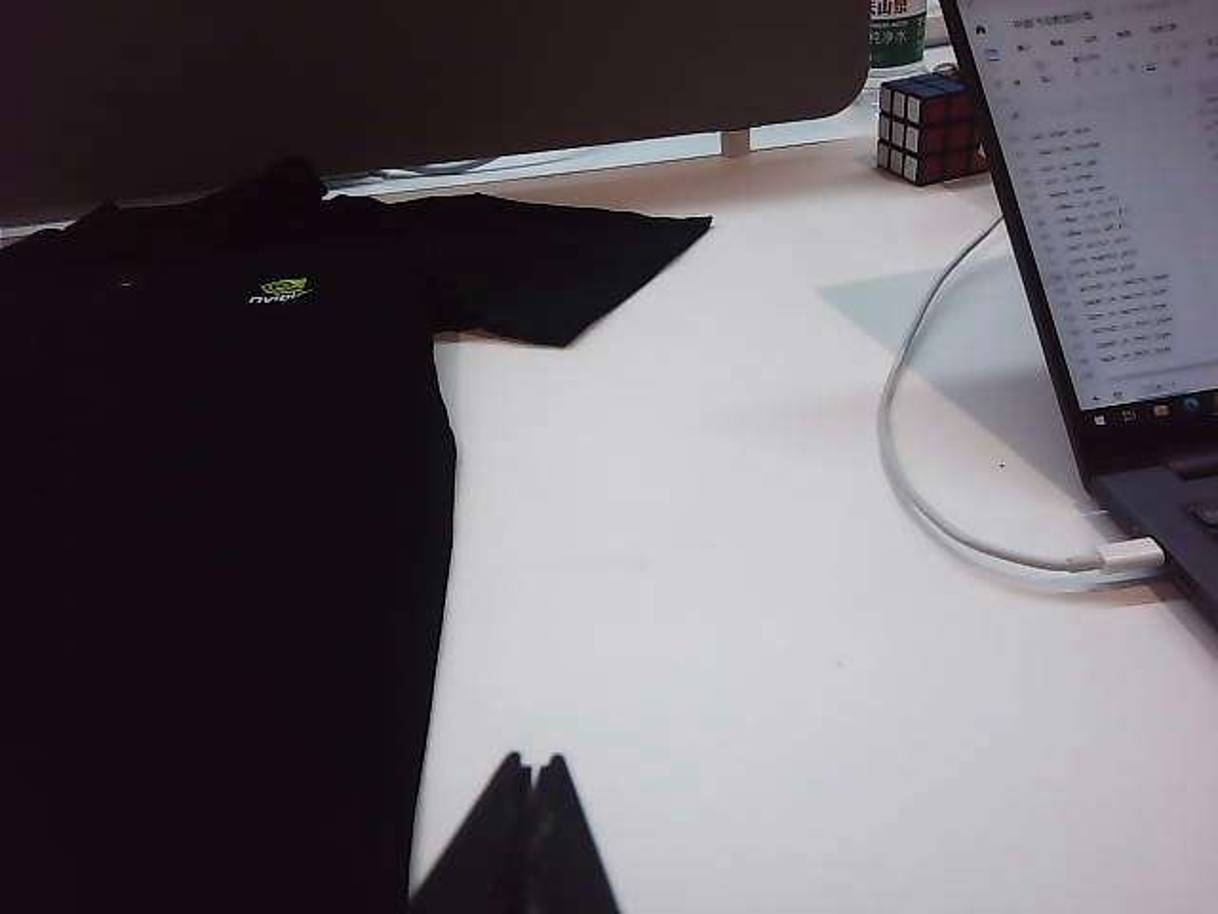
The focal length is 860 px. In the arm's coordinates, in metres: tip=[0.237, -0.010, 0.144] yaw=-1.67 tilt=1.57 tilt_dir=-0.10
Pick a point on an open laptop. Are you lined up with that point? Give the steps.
Open laptop: at (1123, 212)
Going straight down, the gripper lands: below the image
Gap right in the image: about 0.175 m
Gap up in the image: about 0.240 m
Image right, in the arm's axes = (cos(yaw), sin(yaw)) = (cos(-1.67), sin(-1.67)) = (-0.099, -0.995)
Image up, in the arm's axes = (-sin(yaw), cos(yaw)) = (0.995, -0.099)
Move = gap right * image right + gap up * image up = 0.175 * (-0.099, -0.995) + 0.240 * (0.995, -0.099) = (0.221, -0.198) m
New position = tip + move = (0.237, -0.010) + (0.221, -0.198) = (0.458, -0.208) m
Distance to move = sqrt(0.221^2 + (-0.198)^2) = 0.297 m
Lined up (within 0.02 m)? 0.297 >= 0.02, so no
